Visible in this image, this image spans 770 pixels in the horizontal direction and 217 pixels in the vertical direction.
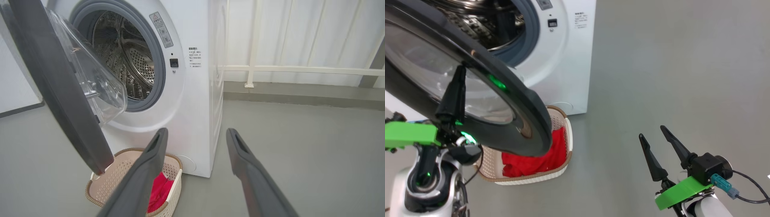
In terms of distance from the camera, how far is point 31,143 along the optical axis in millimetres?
980

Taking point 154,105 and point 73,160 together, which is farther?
point 73,160

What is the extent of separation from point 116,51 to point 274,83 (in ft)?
4.243

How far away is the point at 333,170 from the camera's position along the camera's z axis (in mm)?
626

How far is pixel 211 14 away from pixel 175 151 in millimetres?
454

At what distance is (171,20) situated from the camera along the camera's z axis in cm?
34.3

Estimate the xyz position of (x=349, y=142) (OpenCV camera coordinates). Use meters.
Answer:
(0.861, 0.118, 0.759)

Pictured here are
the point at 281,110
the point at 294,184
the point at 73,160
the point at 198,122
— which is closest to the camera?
the point at 198,122

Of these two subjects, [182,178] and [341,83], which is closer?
[182,178]

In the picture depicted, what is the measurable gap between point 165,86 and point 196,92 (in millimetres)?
107

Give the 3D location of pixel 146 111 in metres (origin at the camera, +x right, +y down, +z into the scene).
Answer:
(-0.166, -0.034, 0.540)

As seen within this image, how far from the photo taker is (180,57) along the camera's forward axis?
0.401 metres

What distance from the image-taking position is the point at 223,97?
4.225 ft

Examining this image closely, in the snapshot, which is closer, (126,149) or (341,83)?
(126,149)

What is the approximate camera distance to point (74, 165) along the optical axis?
0.774 meters

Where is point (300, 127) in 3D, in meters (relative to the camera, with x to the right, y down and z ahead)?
(0.680, 0.043, 0.904)

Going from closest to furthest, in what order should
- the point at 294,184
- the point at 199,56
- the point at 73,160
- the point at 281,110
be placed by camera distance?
1. the point at 199,56
2. the point at 294,184
3. the point at 73,160
4. the point at 281,110

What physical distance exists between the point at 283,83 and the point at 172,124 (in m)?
1.280

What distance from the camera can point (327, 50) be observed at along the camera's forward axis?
3.481 ft

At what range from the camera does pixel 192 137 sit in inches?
20.39

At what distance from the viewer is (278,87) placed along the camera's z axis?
125.4 cm

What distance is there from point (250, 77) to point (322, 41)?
22.08 inches

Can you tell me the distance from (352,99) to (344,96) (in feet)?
0.175
